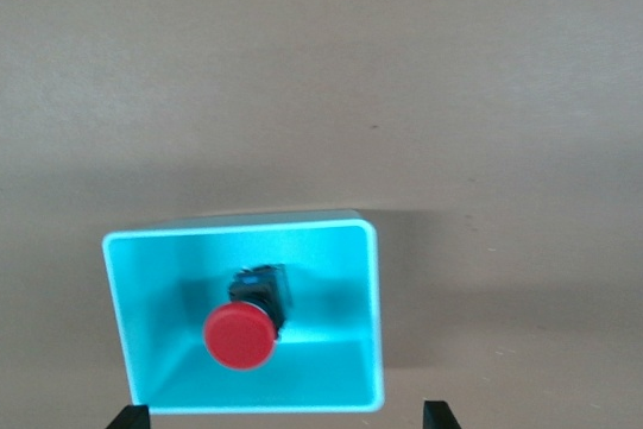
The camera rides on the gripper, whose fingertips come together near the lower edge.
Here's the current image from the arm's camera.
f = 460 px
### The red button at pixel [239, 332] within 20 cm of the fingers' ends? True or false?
true

